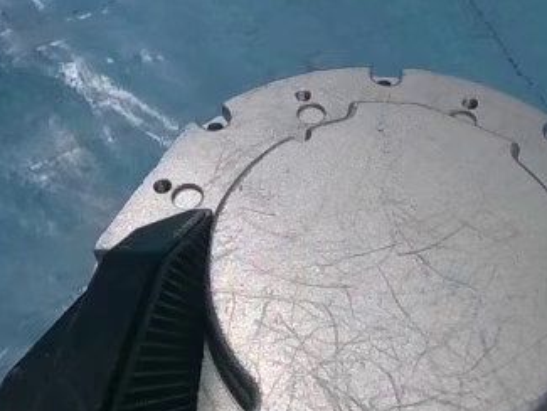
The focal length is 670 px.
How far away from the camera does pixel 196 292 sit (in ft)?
0.30

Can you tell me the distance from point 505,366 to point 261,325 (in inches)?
1.26

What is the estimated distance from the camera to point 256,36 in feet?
0.58

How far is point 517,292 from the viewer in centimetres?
9.1

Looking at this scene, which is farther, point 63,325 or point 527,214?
point 527,214

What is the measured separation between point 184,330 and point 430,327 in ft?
0.10

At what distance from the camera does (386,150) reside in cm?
10.7

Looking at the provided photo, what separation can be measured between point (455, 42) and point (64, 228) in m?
0.11

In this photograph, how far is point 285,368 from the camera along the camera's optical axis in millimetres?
87

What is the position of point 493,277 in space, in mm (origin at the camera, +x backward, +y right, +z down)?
(-92, 31, 10)

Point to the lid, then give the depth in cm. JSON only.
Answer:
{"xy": [394, 283], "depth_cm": 9.2}

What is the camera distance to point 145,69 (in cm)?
17.0

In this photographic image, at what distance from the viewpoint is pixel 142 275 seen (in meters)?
0.08

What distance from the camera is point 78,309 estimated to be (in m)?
0.08

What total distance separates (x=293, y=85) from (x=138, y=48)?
0.07 meters

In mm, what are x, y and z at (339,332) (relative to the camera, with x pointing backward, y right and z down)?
(-89, 9, 17)

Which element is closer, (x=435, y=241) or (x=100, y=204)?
(x=435, y=241)

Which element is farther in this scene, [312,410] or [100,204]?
[100,204]
